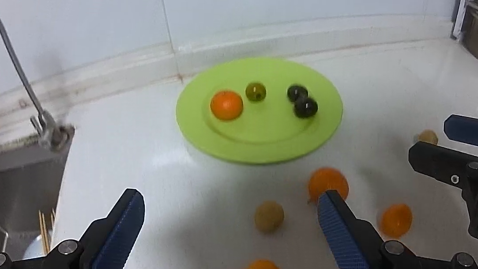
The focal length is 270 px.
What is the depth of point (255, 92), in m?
0.36
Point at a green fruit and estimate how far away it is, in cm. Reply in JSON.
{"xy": [255, 91], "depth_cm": 35.9}
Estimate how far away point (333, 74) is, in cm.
42.2
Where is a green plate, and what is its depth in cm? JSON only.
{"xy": [322, 104], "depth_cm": 34.2}
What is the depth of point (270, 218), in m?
0.22
